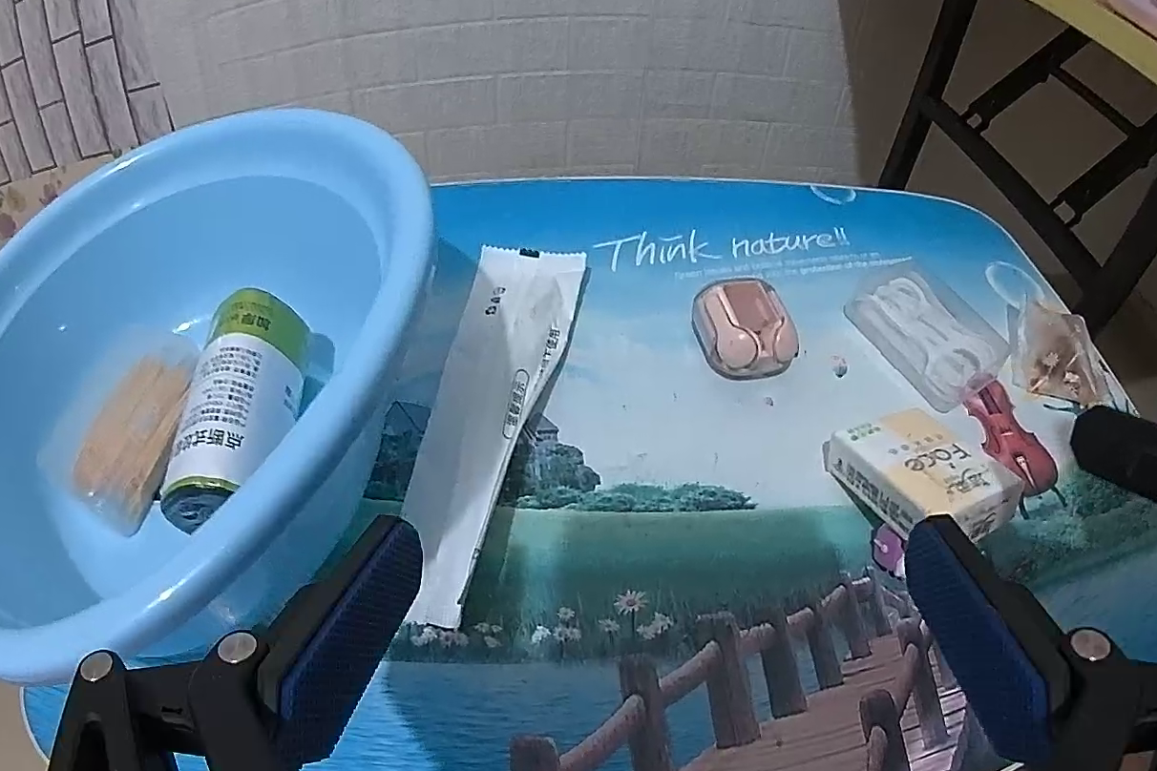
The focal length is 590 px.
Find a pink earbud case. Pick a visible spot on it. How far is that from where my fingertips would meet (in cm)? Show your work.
Where the fingertips would meet: at (662, 503), depth ≈ 13.1 cm
Pink earbud case: at (745, 329), depth ≈ 24.6 cm
Ahead = object depth - fingertip depth = 24.6 - 13.1 = 11.5 cm
Right of the fingertips ≈ 3.5 cm
Down from the fingertips ≈ -4.3 cm
Straight-line distance = √(ahead² + right² + down²) = √(11.5² + 3.5² + (-4.3)²) = 12.8 cm
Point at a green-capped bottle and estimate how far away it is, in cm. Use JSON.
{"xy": [235, 410], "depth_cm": 16.3}
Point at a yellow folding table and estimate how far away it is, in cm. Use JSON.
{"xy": [1093, 19], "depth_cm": 26.5}
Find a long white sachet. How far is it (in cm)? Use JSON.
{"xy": [493, 420], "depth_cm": 21.6}
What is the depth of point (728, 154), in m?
0.852
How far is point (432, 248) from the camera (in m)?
0.156
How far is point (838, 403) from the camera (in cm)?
25.9
